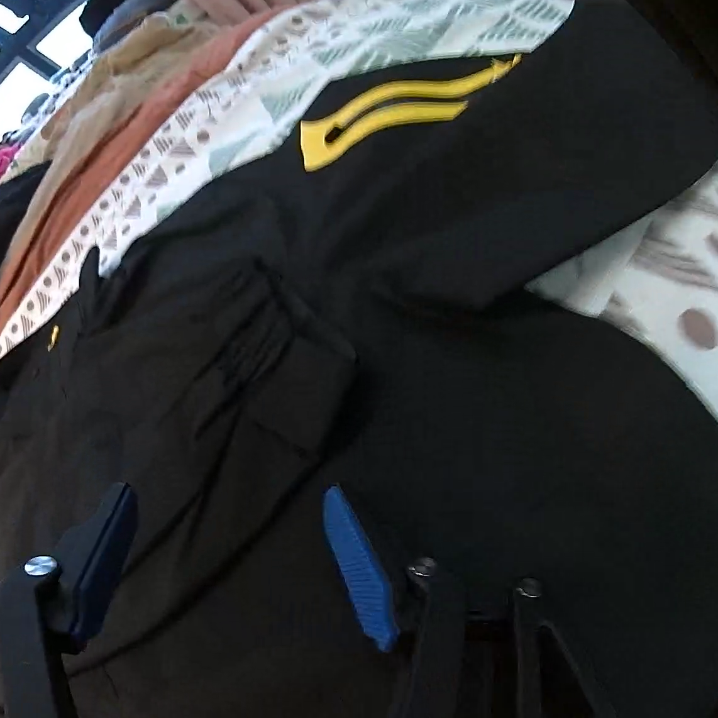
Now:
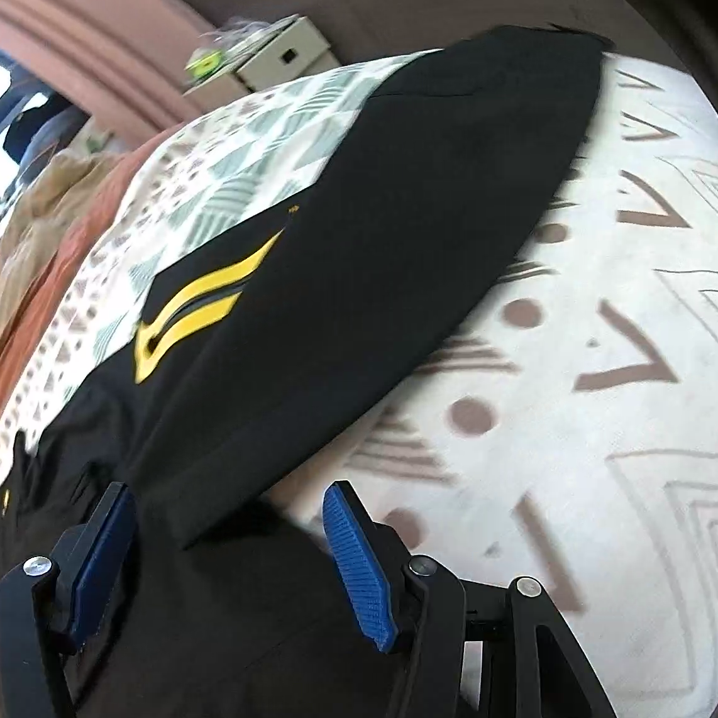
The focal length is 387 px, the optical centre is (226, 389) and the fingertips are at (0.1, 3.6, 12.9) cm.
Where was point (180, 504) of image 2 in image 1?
[425, 267]
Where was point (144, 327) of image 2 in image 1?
[311, 124]
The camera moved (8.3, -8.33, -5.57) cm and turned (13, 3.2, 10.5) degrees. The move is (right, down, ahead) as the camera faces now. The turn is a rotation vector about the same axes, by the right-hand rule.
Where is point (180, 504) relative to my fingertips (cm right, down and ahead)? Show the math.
In image 1: (425, 267)
Lens distortion: too large to triangulate
Depth by eye ≈ 18.8 cm
Right of the camera ≈ -2.3 cm
Down from the camera ≈ 5.8 cm
From the fingertips = (right, down, depth) − fingertips = (-2.3, 5.8, 18.8) − (0.1, 3.6, 12.9) = (-2.4, 2.2, 5.9) cm
Would the fingertips close on that exact spot? no
